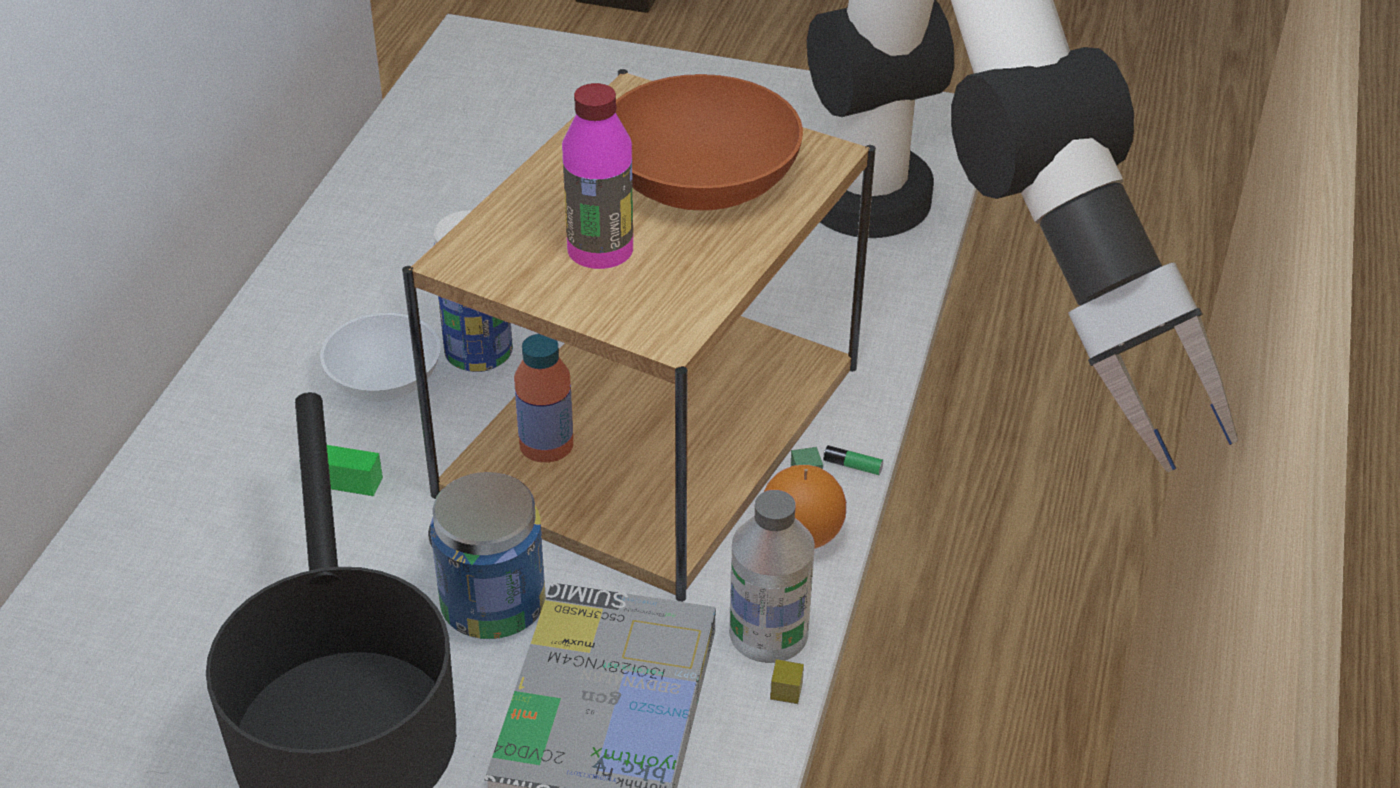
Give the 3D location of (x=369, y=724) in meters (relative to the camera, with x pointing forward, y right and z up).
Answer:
(1.366, -0.245, -0.245)

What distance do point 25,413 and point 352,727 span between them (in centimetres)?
48.3

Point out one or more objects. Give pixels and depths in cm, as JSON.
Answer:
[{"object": "bottle", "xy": [543, 401], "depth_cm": 151.1}]

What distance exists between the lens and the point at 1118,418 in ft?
9.45

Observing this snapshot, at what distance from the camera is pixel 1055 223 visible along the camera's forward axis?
142.2cm

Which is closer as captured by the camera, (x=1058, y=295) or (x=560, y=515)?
(x=560, y=515)

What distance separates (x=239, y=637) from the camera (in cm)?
133.9

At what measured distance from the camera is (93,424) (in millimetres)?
1739

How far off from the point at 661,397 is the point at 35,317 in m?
0.55

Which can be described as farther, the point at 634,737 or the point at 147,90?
the point at 147,90

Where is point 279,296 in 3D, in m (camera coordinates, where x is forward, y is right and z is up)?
(1.746, -0.399, 0.092)

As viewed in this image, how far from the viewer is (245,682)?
136.3 cm

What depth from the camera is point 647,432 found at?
158.7 centimetres

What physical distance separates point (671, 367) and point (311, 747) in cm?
38.6

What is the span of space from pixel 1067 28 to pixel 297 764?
288.7 cm

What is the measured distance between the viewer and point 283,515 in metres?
1.53

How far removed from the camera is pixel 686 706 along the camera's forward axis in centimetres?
134.9

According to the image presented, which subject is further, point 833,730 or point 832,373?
point 833,730
